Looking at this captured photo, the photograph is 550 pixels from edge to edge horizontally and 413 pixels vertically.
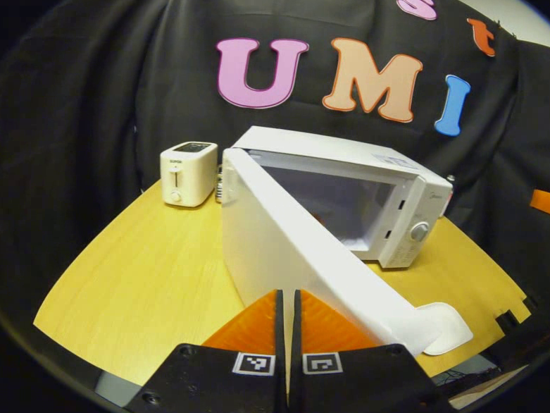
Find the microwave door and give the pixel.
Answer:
(291,248)

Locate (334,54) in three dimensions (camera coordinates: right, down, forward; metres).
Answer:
(0.181, -0.543, 0.539)

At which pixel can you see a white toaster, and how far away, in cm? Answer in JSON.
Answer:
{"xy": [187, 173], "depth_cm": 53.5}

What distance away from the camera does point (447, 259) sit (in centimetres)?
46.8

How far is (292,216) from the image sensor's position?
0.176 m

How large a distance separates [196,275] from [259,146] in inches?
10.91

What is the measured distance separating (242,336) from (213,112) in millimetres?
784

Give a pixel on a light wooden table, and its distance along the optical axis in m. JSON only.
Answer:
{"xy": [150, 277], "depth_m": 0.344}

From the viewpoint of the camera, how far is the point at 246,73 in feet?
2.021

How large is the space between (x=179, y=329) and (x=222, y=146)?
680 millimetres

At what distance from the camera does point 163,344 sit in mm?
229

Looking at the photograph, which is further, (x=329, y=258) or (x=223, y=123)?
(x=223, y=123)

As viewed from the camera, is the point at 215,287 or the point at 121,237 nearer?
the point at 215,287

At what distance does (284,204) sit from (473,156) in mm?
1007

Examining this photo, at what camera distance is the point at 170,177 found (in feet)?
1.754

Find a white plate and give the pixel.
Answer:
(451, 325)

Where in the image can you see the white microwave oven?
[360,180]

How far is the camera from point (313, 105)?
64.9 centimetres

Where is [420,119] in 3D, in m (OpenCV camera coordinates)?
(0.519, -0.351, 0.626)

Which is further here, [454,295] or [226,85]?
[226,85]

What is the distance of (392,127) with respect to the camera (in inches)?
25.73

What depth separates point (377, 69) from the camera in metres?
0.544
